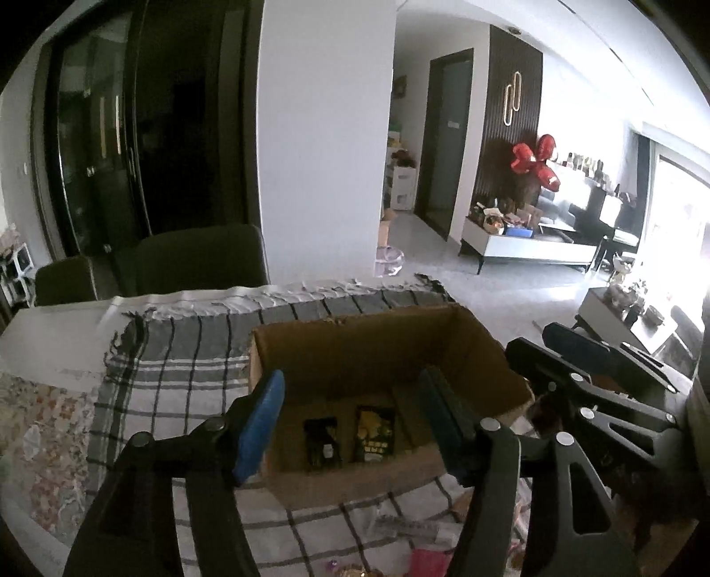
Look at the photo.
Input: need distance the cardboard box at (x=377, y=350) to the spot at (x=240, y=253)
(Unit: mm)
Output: 435 mm.
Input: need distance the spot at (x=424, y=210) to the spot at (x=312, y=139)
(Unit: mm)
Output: 2439 mm.
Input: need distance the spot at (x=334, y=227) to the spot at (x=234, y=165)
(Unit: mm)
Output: 611 mm.
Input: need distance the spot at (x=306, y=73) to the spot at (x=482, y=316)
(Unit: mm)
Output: 1747 mm.
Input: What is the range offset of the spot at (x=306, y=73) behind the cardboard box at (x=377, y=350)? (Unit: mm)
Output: 545 mm.
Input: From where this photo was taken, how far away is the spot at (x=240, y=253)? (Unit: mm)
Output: 584 mm.
